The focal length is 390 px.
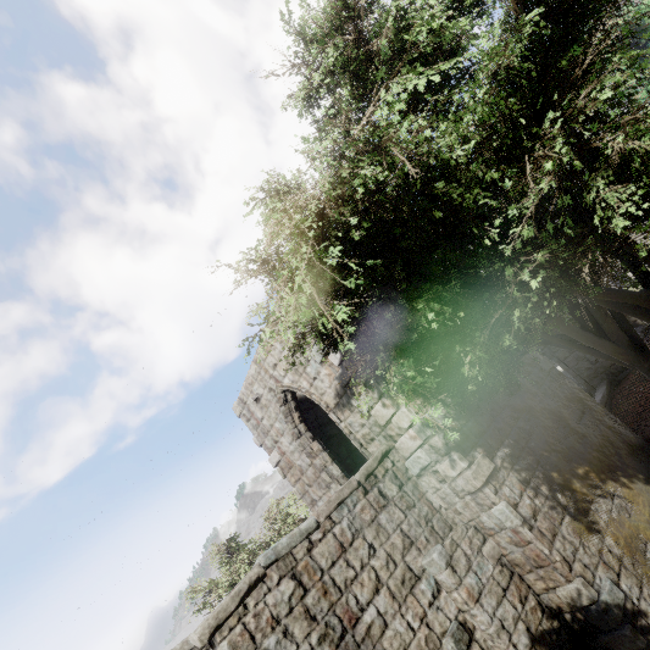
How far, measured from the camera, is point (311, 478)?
38.0 feet

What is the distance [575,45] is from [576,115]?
2.29 ft

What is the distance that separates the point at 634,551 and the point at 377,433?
5578 mm

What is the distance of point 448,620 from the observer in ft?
22.7

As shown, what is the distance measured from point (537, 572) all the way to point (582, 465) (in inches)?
117

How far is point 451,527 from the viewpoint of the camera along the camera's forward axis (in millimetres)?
8170

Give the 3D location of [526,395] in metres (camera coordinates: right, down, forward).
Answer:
(5.28, 1.84, 10.06)

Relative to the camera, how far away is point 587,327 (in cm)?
719

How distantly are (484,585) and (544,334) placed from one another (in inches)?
188

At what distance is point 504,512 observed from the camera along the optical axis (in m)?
7.35

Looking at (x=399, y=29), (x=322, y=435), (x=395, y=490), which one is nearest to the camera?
(x=399, y=29)

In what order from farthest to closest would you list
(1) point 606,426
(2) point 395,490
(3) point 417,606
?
(1) point 606,426 > (2) point 395,490 > (3) point 417,606

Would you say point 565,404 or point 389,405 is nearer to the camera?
point 389,405

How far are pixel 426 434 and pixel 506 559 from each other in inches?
110

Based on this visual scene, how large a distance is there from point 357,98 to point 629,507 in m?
10.3

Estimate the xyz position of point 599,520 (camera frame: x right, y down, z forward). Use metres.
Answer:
(5.72, 4.05, 8.02)

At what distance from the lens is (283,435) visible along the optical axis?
39.2 feet

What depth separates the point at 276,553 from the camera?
669 centimetres

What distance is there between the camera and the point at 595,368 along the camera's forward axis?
1515 cm

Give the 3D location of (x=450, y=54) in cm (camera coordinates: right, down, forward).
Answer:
(201, -431, 601)

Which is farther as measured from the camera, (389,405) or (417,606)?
(389,405)

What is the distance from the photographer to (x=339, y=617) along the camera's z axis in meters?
6.38

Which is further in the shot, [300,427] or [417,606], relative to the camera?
[300,427]
